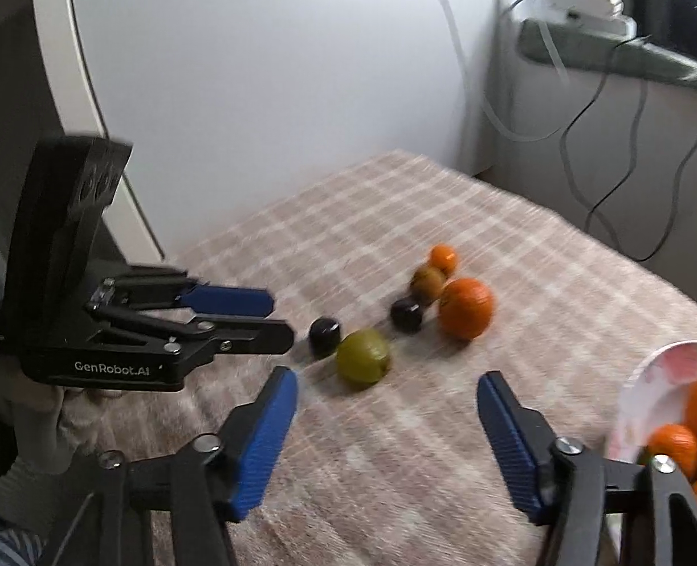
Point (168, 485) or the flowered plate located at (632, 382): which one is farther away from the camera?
Looks like the flowered plate located at (632, 382).
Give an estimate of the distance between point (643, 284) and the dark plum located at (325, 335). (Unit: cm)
roughly 27.1 cm
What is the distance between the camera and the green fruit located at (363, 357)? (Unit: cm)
The depth is 20.4 cm.
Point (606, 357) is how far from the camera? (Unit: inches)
Depth: 7.5 in.
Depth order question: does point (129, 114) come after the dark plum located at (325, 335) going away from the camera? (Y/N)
Y
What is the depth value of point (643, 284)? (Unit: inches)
Looks like 8.9 in.
